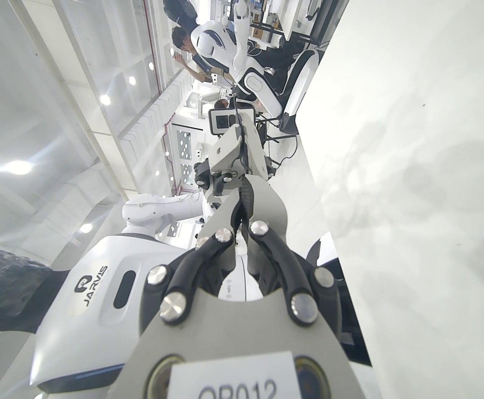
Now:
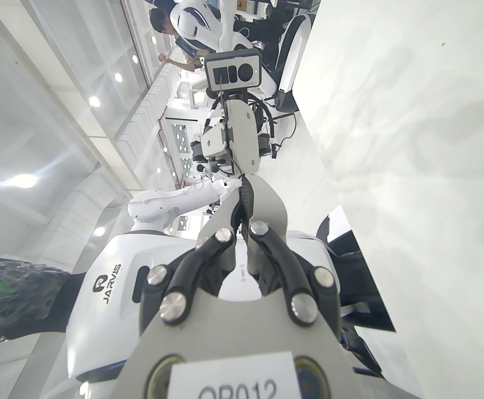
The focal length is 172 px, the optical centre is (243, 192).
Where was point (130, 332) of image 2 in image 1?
[106, 338]
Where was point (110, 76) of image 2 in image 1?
[124, 78]
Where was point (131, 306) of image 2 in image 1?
[111, 311]
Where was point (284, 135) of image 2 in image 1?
[284, 154]
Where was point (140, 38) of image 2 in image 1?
[158, 48]
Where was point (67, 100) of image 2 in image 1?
[78, 95]
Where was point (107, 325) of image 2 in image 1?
[82, 329]
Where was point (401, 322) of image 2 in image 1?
[377, 355]
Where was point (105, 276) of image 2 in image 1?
[89, 277]
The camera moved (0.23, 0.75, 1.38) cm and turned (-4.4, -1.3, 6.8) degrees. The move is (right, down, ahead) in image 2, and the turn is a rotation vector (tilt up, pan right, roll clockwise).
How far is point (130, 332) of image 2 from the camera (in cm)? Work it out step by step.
Match in image 1: (106, 338)
Lens distortion: too large to triangulate
Estimated depth ≈ 32.5 cm
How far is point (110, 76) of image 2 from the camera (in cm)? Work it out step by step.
Match in image 1: (124, 78)
Lens distortion: too large to triangulate
Estimated depth ≈ 383.4 cm
